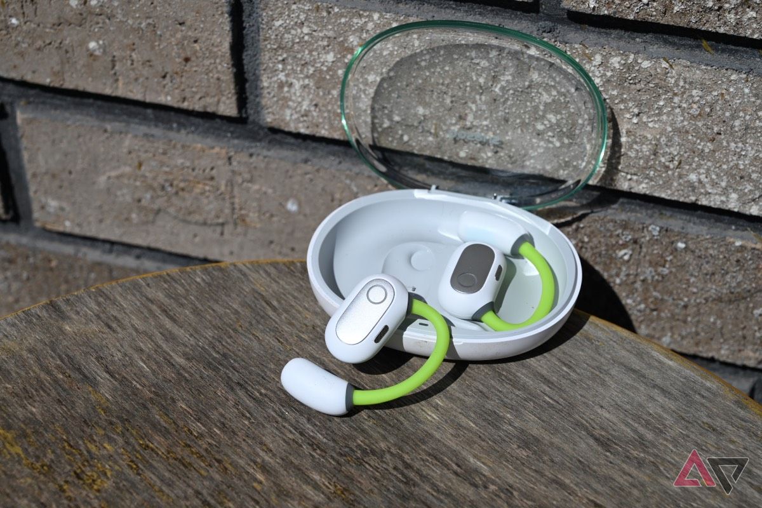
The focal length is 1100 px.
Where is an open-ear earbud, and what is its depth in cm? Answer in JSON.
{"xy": [362, 344], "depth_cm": 32.2}
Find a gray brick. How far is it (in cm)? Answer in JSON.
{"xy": [176, 189], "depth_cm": 43.1}
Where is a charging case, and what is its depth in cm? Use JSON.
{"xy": [460, 165], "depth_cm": 38.2}
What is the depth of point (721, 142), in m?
0.36
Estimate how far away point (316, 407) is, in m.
0.32
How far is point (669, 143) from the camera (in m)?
0.37
